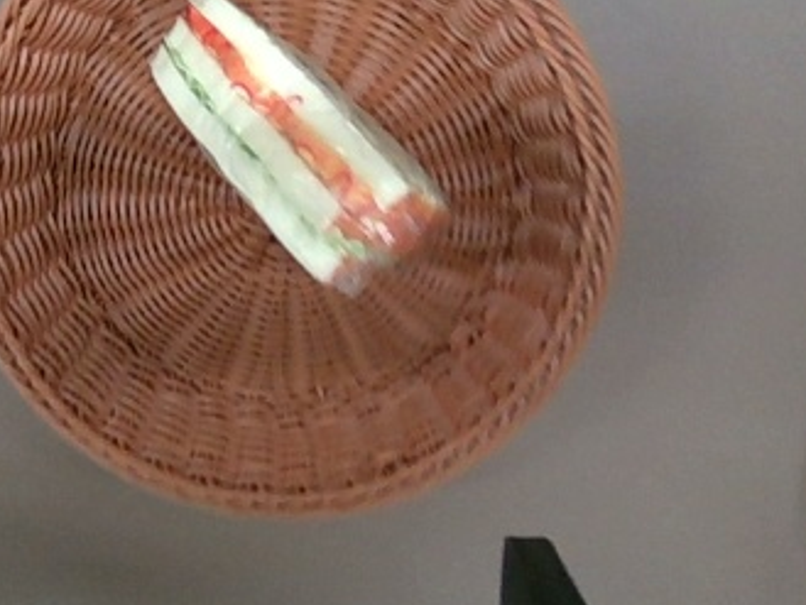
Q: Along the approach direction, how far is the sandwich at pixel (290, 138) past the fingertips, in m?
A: 0.204 m
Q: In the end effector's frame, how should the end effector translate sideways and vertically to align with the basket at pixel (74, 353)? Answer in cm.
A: Left: 9.5 cm, then down: 4.9 cm
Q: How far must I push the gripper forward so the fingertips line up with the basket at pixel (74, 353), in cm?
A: 29.2 cm
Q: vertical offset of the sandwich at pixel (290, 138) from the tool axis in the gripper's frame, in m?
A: Up: 0.059 m
